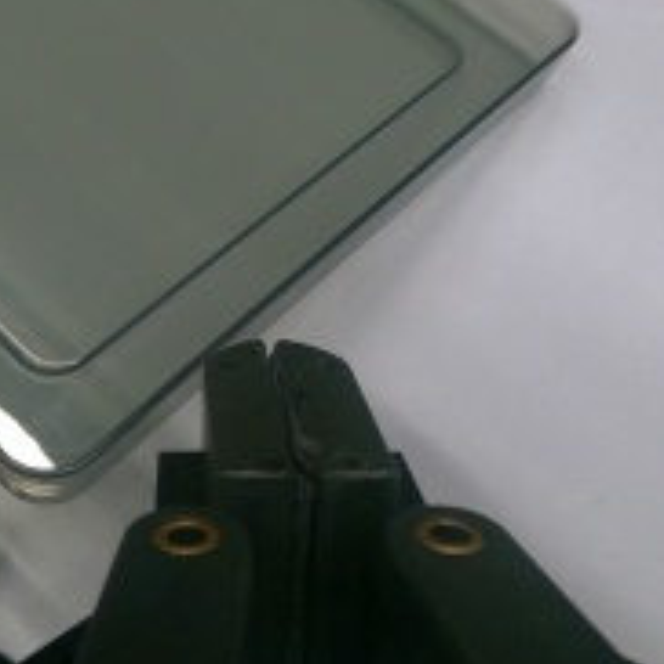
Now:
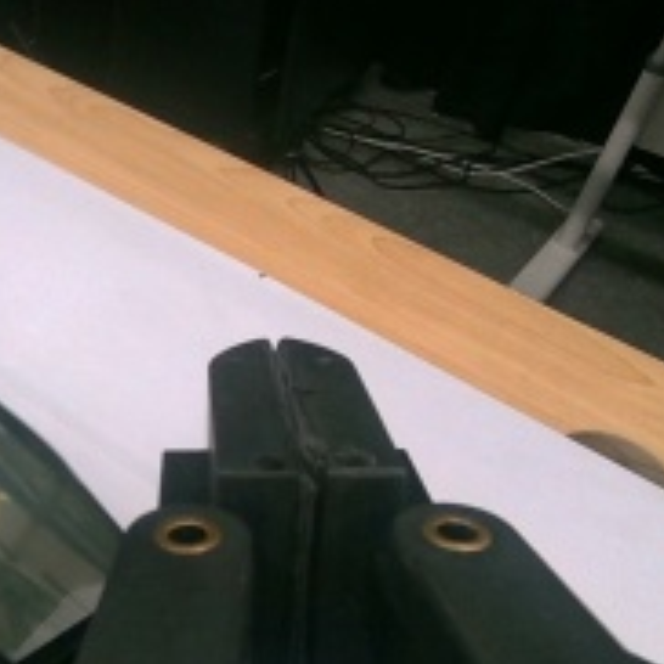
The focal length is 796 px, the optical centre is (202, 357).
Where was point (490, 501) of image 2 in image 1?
[643, 159]
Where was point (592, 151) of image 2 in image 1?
out of view
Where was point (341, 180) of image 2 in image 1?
out of view
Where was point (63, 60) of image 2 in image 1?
out of view
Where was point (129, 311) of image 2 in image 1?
out of view
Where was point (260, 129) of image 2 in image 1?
out of view
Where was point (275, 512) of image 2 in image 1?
on the gripper
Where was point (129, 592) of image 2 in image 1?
on the gripper
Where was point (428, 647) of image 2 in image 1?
on the gripper
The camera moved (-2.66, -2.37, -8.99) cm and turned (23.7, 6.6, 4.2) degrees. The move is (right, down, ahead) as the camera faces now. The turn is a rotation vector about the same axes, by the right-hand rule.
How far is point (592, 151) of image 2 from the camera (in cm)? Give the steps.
In image 1: out of view, so can't triangulate
Depth ≈ 180.8 cm
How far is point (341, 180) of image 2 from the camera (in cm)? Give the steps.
In image 1: out of view, so can't triangulate
Depth ≈ 167.6 cm
